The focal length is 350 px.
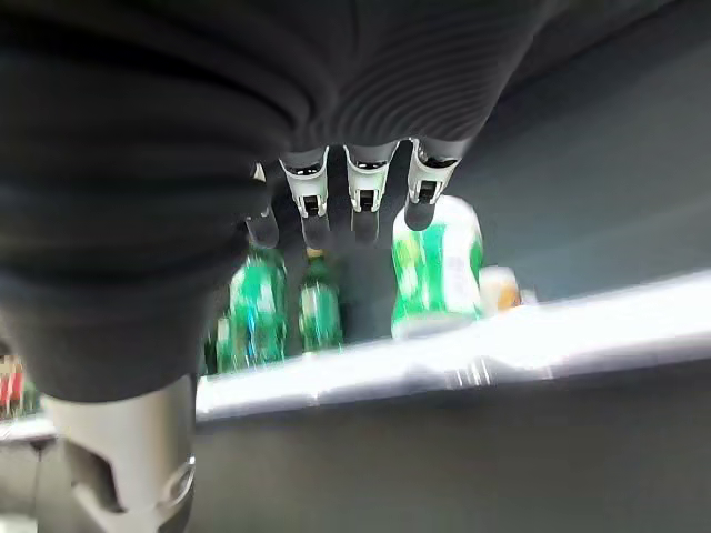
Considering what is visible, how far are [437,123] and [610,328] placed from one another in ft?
0.42

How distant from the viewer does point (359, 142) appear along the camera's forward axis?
82mm

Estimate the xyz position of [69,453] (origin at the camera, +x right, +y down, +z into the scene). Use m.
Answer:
(-0.050, 0.031, 0.065)

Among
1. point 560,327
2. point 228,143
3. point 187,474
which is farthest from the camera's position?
point 560,327

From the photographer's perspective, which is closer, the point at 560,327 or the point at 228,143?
the point at 228,143

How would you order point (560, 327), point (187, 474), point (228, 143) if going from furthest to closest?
point (560, 327), point (187, 474), point (228, 143)

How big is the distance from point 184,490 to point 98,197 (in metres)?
0.06

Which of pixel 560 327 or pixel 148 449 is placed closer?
pixel 148 449

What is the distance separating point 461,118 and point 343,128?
2.8 cm

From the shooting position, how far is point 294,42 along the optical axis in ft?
0.16

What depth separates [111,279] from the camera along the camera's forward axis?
5.3cm

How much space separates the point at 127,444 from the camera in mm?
65

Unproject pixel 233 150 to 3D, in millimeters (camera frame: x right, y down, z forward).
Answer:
(-17, -21, 56)

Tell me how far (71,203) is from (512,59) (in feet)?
0.26

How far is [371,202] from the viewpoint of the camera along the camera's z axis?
0.509 feet

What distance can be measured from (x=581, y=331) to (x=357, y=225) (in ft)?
0.36

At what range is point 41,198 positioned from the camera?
0.04 meters

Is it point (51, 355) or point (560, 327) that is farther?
point (560, 327)

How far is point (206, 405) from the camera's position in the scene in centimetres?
34.7

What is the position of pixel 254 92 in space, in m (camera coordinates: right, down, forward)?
(-0.012, -0.028, 0.052)

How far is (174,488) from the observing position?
7.4 cm

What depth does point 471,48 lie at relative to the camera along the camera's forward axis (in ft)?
0.20

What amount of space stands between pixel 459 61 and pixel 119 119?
2.21 inches
